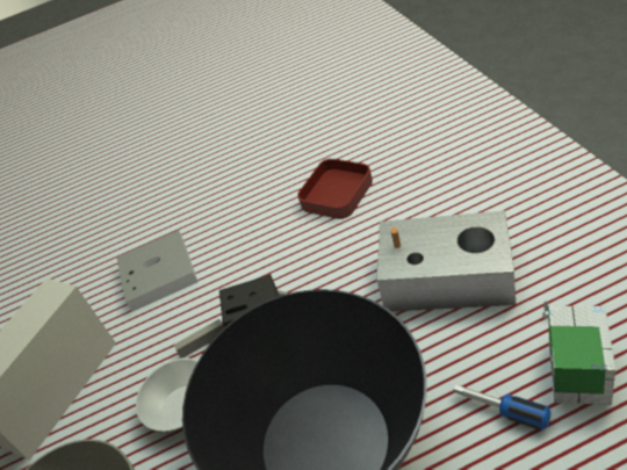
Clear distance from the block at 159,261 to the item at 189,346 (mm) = 101
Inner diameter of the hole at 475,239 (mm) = 45
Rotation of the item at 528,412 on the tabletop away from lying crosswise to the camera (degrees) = 29
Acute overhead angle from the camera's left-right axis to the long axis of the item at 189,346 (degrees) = 29
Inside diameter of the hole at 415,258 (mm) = 21
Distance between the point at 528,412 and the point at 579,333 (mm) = 95
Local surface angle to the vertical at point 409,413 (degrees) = 28
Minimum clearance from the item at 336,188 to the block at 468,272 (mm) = 97
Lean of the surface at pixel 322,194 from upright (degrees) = 90
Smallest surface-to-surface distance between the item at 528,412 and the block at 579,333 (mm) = 16
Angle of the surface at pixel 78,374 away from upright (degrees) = 0
